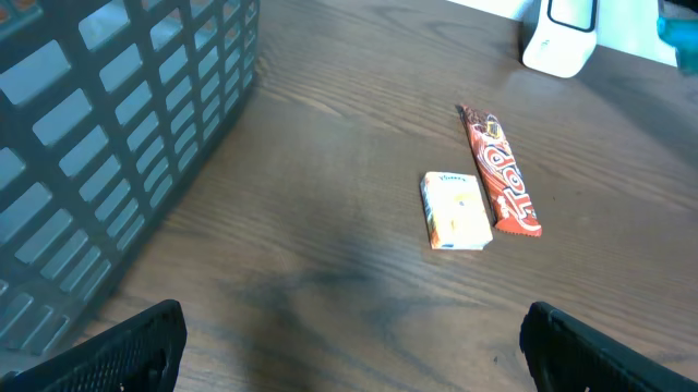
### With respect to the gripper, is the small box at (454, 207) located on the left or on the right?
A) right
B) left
A) right

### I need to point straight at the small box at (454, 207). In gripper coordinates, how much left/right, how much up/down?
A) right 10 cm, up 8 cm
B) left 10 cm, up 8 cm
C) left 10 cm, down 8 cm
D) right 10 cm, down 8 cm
D) right 10 cm, down 8 cm

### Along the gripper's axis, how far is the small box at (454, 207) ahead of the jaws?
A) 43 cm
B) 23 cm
B) 23 cm

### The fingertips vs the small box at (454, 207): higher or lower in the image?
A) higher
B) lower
B) lower

